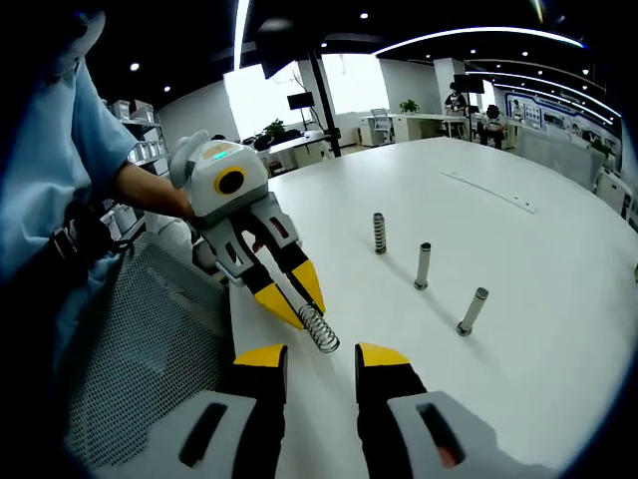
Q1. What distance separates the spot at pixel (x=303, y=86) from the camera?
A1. 343.1 centimeters

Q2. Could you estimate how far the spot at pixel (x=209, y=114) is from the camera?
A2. 322.5 centimeters

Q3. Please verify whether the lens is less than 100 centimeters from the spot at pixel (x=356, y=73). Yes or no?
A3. no

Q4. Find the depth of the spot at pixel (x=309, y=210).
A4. 45.4 centimeters

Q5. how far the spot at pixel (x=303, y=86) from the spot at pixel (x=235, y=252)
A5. 467.9 centimeters

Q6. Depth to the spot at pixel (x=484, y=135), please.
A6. 252.7 centimeters

